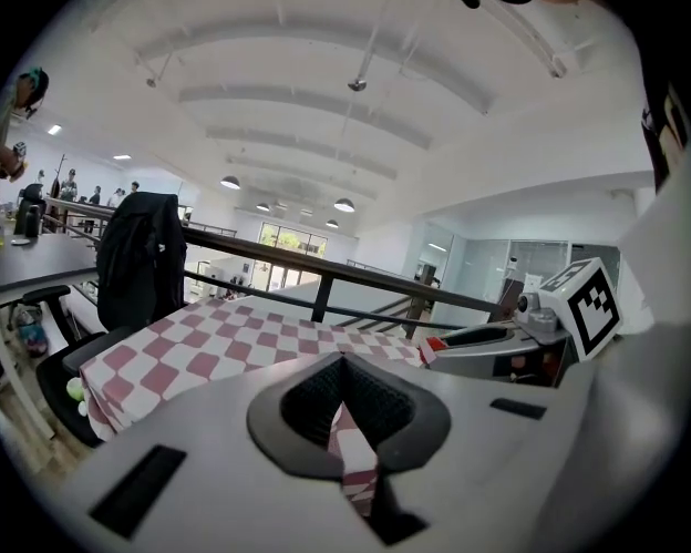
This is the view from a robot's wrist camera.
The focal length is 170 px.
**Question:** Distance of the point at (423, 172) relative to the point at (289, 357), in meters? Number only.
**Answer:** 3.82

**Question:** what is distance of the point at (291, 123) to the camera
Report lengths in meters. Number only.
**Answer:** 2.71

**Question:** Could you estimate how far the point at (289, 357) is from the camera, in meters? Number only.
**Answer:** 0.45

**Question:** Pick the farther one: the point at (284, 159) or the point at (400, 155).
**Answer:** point at (284, 159)

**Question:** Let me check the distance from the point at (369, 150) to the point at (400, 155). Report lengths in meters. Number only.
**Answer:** 0.70

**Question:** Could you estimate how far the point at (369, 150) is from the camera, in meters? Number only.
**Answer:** 3.18

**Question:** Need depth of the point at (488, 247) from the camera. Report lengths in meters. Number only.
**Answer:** 3.17

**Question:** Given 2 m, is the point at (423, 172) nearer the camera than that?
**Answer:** no

